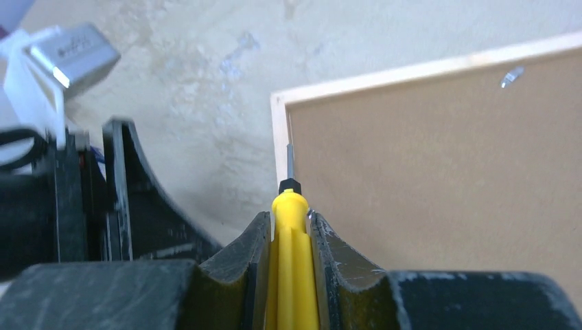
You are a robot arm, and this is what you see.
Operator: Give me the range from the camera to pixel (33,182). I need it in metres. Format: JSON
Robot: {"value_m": 0.149}
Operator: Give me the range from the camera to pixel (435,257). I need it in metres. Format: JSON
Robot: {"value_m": 0.233}
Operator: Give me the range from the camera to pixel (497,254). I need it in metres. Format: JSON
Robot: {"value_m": 0.225}
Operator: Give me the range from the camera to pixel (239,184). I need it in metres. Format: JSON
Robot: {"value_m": 0.292}
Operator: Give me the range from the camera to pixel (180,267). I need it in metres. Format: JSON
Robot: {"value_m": 0.035}
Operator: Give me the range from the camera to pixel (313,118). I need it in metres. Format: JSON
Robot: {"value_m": 0.285}
